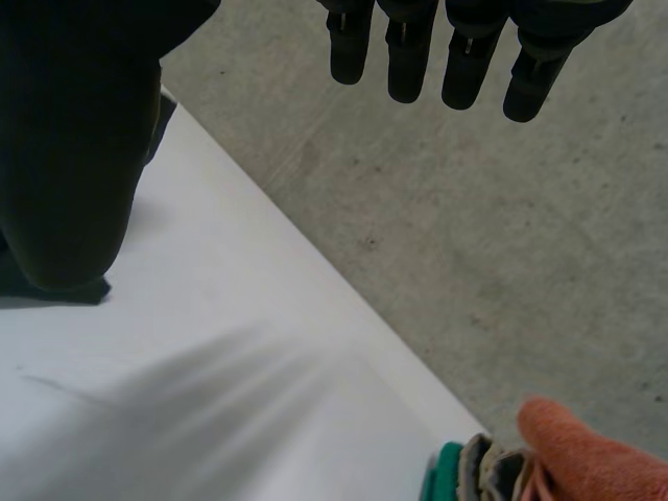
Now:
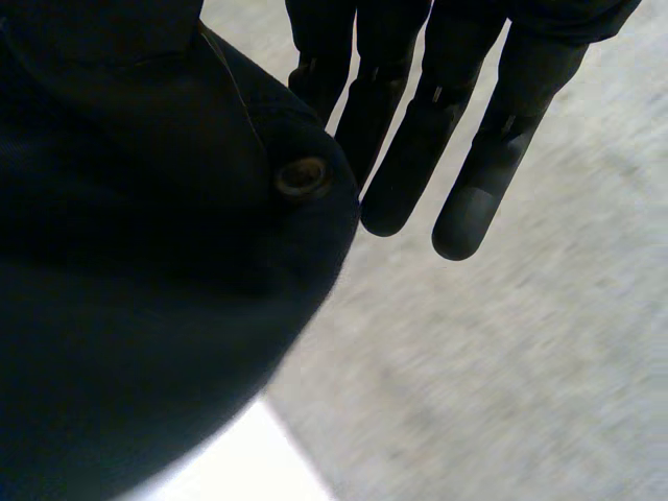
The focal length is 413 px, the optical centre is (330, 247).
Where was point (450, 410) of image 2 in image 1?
[517, 279]
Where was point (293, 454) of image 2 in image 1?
[387, 326]
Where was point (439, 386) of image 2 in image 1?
[506, 260]
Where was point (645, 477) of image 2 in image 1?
out of view
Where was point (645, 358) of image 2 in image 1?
out of view
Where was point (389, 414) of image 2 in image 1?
[464, 288]
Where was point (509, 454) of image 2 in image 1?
[575, 310]
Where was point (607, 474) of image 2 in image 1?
out of view
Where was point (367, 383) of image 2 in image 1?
[443, 264]
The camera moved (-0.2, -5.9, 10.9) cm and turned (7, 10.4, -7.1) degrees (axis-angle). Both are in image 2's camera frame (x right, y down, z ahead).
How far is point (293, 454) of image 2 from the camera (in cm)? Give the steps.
Same point in image 1: (387, 326)
Lens distortion: small
Corrected for the turn = (387, 326) rotated by (-7, -10.4, 7.1) degrees = (299, 381)
Shift in y = 381 - 454 = -73 px
Pixels from centre = 381 - 247 = 134 px
Depth = (focal length × move down - pixels from centre × move ahead) / shift = (413 × (-5.9) - 134 × 10.9) / (-73) = (-2436.7 - 1460.6) / (-73) = -3897.3 / (-73) = 53.4 cm
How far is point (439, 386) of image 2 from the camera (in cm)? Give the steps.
Same point in image 1: (506, 260)
Lens distortion: small
Corrected for the turn = (506, 260) rotated by (-7, -10.4, 7.1) degrees = (419, 325)
Shift in y = 325 - 386 = -61 px
Pixels from centre = 325 - 247 = 78 px
Depth = (focal length × move down - pixels from centre × move ahead) / shift = (413 × (-5.9) - 78 × 10.9) / (-61) = (-2436.7 - 850.2) / (-61) = -3286.9 / (-61) = 53.9 cm
